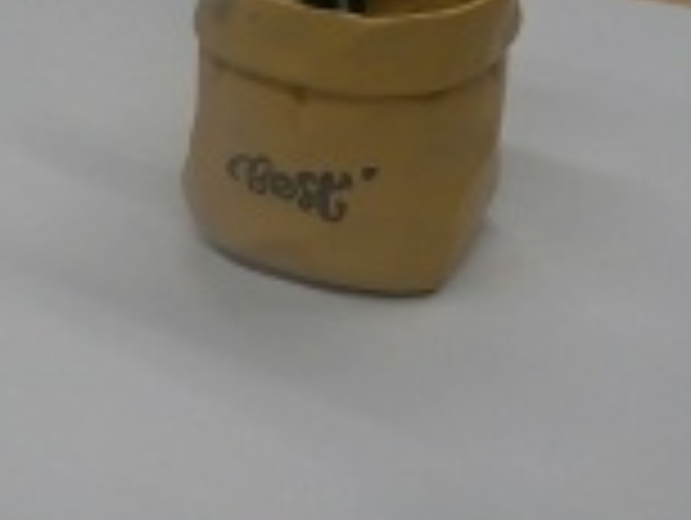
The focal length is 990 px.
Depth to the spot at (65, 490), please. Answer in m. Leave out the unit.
0.201
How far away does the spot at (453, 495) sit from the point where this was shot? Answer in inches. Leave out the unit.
8.0
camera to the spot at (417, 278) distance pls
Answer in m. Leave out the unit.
0.248
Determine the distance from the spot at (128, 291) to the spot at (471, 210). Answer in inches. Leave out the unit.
3.6
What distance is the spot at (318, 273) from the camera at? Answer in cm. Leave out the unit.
24.7
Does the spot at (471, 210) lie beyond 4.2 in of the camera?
yes
